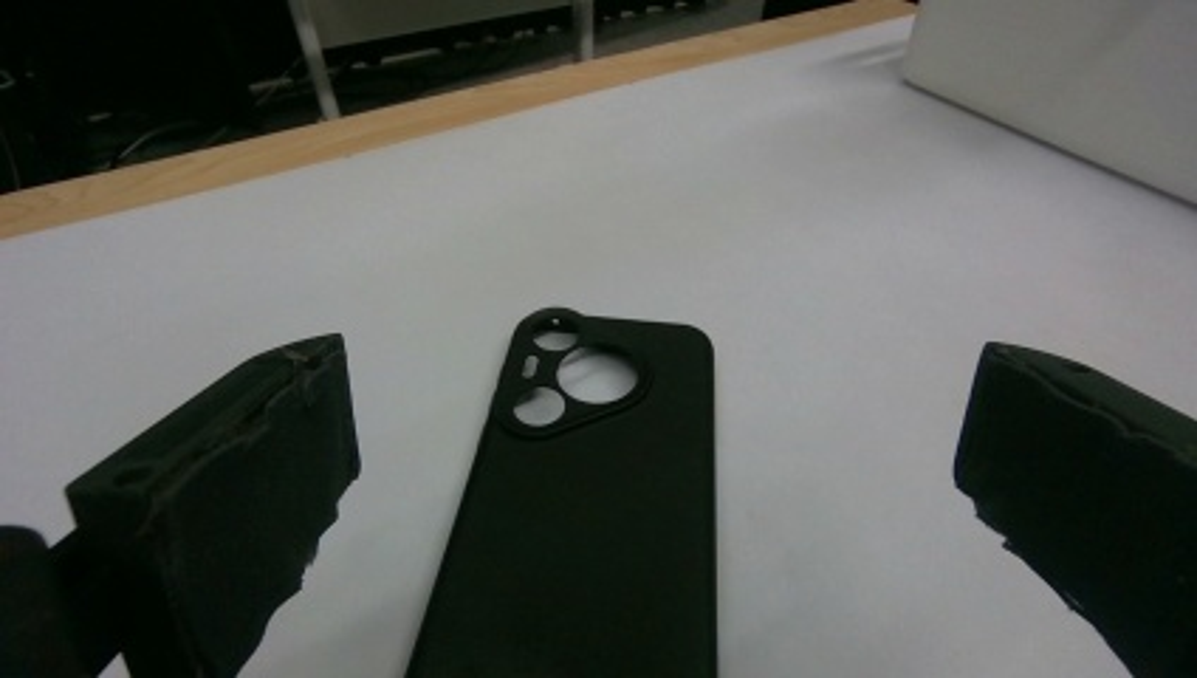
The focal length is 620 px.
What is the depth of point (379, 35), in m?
1.58
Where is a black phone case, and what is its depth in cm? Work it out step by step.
Position in the image: (594, 509)
Edge pixels: (464, 492), (712, 492)
Span in pixels = 712 - 464 = 248 px
Real span ~ 7.6 cm
Distance from the camera = focal length * real span / span in pixels = 620 * 7.6 / 248 = 19.0 cm
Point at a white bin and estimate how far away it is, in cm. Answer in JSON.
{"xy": [1074, 86], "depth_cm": 34.3}
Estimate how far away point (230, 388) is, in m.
0.07
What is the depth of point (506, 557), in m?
0.17
